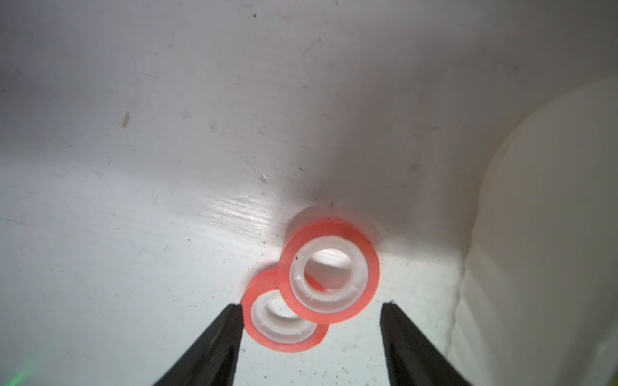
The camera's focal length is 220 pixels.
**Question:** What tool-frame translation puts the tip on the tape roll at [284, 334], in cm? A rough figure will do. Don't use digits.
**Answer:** Left: two centimetres / down: five centimetres / forward: two centimetres

